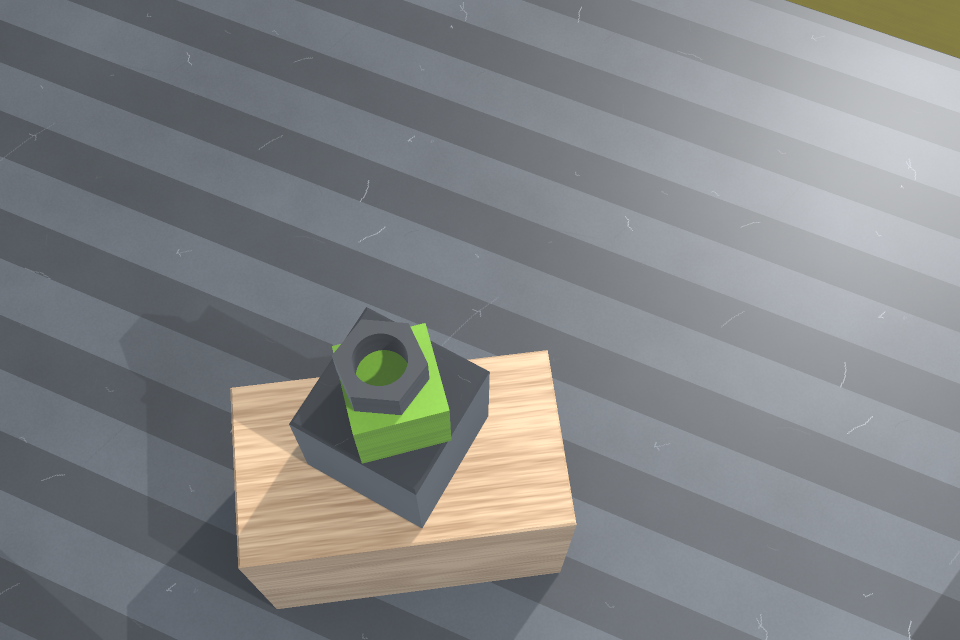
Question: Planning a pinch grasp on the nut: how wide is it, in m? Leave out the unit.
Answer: 0.019

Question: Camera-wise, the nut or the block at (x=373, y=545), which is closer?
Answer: nut

